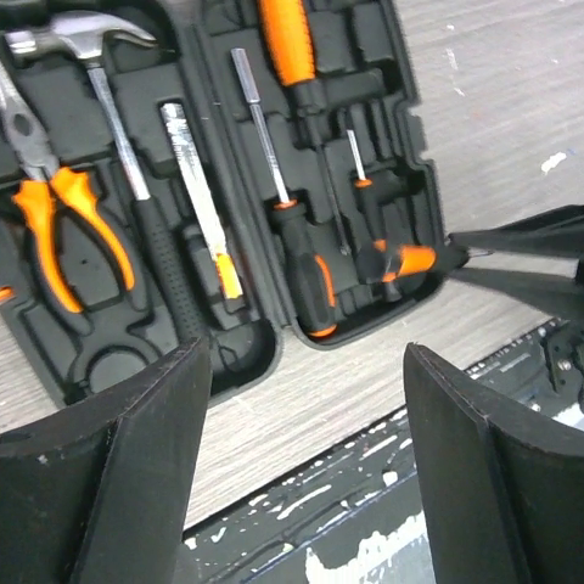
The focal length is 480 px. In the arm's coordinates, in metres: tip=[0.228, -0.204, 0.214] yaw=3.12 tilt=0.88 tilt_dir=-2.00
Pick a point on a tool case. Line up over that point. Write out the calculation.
Tool case: at (368, 91)
Going straight down, the gripper lands at: (190, 295)
Offset right in the image ≈ 0.135 m
Offset up in the image ≈ 0.147 m
Image right, in the arm's axes = (cos(yaw), sin(yaw)) = (cos(3.12), sin(3.12)) = (-1.000, 0.022)
Image up, in the arm's axes = (-sin(yaw), cos(yaw)) = (-0.022, -1.000)
Move = offset right × image right + offset up × image up = 0.135 × (-1.000, 0.022) + 0.147 × (-0.022, -1.000) = (-0.138, -0.144) m
Goal = tip + move = (0.228, -0.204) + (-0.138, -0.144) = (0.090, -0.348) m
Length of the move = √((-0.138)² + (-0.144)²) = 0.199 m
Lined up already (within 0.02 m)? 0.199 ≥ 0.02, so no
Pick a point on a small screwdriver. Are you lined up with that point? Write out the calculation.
Small screwdriver: at (308, 274)
Going straight down, the gripper lands at: (190, 295)
Offset right in the image ≈ 0.078 m
Offset up in the image ≈ 0.013 m
Image right, in the arm's axes = (cos(yaw), sin(yaw)) = (cos(3.12), sin(3.12)) = (-1.000, 0.022)
Image up, in the arm's axes = (-sin(yaw), cos(yaw)) = (-0.022, -1.000)
Move = offset right × image right + offset up × image up = 0.078 × (-1.000, 0.022) + 0.013 × (-0.022, -1.000) = (-0.078, -0.011) m
Goal = tip + move = (0.228, -0.204) + (-0.078, -0.011) = (0.150, -0.215) m
Length of the move = √((-0.078)² + (-0.011)²) = 0.079 m
Lined up (within 0.02 m)? 0.079 ≥ 0.02, so no
